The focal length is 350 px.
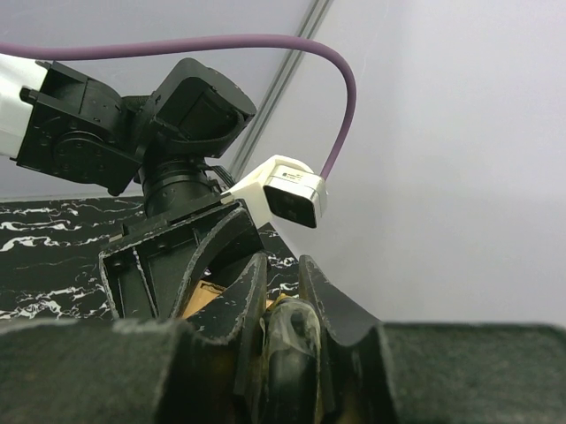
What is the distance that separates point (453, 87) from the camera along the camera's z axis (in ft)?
2.062

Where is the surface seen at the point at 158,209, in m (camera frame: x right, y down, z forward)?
(-0.099, -0.005, 0.268)

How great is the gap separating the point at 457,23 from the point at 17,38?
0.726 m

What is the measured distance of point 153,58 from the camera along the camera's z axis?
66.5 centimetres

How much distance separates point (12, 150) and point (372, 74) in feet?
2.195

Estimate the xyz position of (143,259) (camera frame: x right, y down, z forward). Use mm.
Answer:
(-95, 29, 230)

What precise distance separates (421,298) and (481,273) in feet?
0.436

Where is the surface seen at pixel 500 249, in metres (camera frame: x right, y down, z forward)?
(0.377, 0.060, 0.607)

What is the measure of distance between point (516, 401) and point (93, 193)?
846 mm

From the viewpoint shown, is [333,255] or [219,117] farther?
[333,255]

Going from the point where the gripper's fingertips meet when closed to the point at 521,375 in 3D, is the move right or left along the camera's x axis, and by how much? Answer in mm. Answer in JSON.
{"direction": "right", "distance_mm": 23}

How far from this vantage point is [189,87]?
0.840 feet

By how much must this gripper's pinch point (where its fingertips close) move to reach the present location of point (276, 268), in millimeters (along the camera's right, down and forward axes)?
(-23, 112, 707)

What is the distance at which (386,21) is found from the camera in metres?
0.698

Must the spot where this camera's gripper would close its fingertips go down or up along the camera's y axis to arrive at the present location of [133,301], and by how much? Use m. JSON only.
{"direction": "down", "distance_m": 0.035}

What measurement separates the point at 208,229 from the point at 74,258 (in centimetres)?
50.7

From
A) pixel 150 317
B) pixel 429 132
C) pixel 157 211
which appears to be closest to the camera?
pixel 150 317

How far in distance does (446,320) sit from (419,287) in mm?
79

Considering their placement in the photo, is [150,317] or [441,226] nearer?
[150,317]

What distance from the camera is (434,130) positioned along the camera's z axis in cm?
65.9

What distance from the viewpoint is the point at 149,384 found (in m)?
0.030

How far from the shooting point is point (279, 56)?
2.762 feet

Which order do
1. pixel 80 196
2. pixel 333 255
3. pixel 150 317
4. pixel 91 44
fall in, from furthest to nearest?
pixel 333 255 > pixel 80 196 > pixel 91 44 > pixel 150 317

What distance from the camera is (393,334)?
0.033m

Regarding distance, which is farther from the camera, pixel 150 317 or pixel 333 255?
pixel 333 255

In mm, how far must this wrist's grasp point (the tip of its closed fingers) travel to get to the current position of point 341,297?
57

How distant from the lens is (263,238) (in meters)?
0.919
